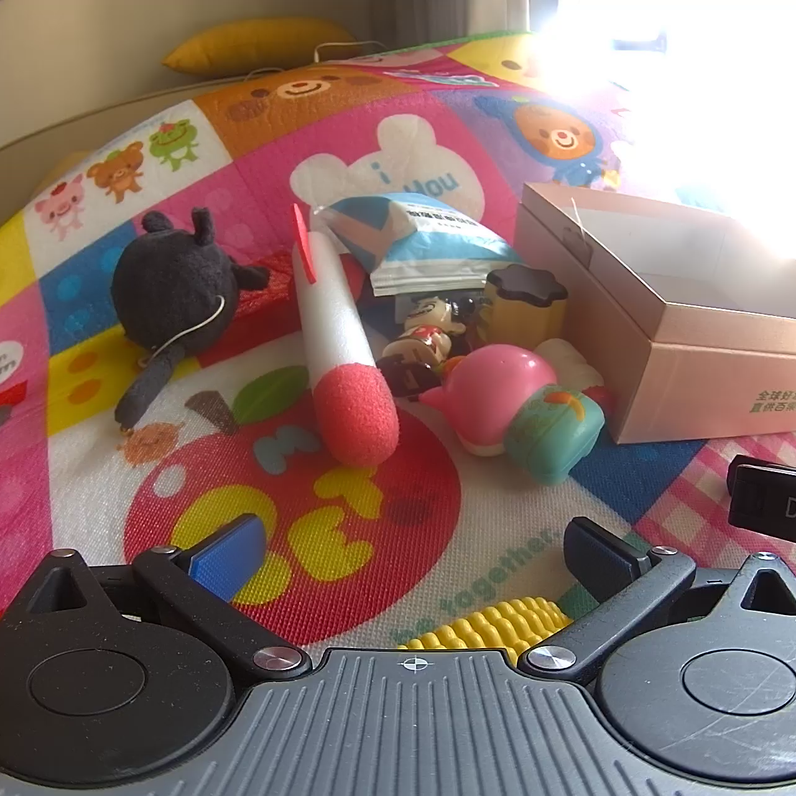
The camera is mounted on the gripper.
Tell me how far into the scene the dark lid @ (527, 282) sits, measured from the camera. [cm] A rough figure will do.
Approximately 21 centimeters
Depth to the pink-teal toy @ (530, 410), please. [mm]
Approximately 166 millimeters
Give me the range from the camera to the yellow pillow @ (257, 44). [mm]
Approximately 681 millimeters
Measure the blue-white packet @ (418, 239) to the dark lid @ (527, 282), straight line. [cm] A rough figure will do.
Approximately 6 centimeters
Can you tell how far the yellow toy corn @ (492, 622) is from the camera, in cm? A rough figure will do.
Approximately 10 centimeters
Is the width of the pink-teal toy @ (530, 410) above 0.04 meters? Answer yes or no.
Yes
